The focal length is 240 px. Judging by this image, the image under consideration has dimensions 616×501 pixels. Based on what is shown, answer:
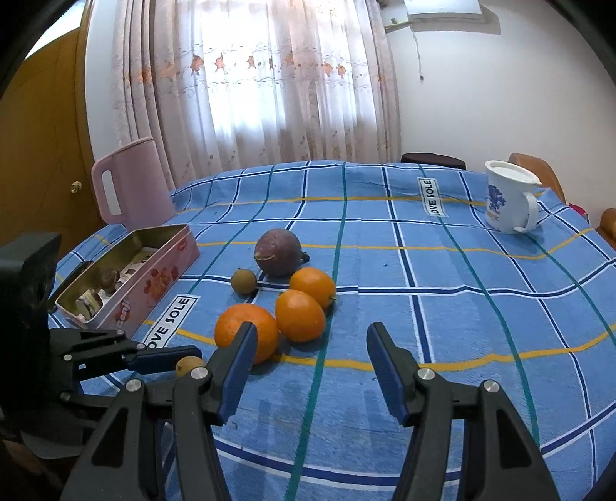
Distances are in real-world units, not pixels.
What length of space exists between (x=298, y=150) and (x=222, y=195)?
3.527 ft

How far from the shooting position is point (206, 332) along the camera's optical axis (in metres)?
0.189

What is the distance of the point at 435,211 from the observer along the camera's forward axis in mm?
352

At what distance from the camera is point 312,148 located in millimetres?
1472

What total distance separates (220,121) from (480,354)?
1354 mm

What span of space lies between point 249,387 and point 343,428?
0.070 metres

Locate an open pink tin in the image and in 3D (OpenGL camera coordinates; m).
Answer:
[162, 278], at (-0.173, -0.015, -0.237)

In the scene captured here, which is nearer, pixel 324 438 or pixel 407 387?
pixel 407 387

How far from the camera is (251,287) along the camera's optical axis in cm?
22.3

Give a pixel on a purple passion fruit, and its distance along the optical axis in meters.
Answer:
(278, 253), 0.224 meters

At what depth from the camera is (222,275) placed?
260 mm

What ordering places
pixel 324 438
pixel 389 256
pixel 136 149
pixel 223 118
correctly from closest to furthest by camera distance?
pixel 324 438
pixel 389 256
pixel 136 149
pixel 223 118

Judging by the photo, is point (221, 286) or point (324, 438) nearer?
point (324, 438)

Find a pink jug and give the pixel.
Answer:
(133, 189)

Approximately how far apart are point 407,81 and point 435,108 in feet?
1.325

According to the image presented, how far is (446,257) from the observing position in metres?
0.237

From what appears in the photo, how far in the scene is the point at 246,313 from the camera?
160 millimetres

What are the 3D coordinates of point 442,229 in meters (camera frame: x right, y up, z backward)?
(0.187, 0.052, -0.297)

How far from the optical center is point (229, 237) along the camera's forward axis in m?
0.340

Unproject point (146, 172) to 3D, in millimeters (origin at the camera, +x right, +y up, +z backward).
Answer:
(-369, 208, -408)
